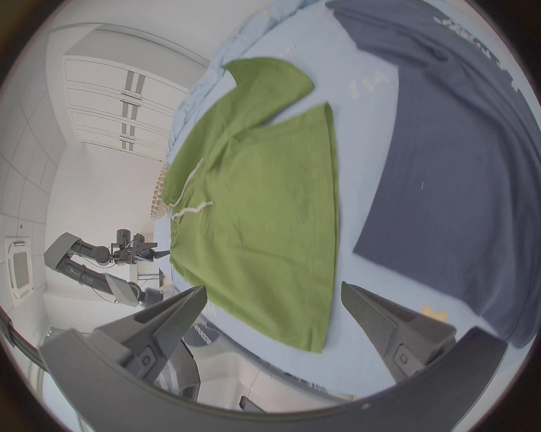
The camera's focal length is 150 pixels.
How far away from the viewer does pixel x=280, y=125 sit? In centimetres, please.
17.0 centimetres
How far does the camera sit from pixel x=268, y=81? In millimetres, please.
220 millimetres
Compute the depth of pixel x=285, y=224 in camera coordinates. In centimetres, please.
15.6 centimetres
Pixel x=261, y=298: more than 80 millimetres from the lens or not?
Yes
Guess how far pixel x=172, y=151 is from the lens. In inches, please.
37.8 inches
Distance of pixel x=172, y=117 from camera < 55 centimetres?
No
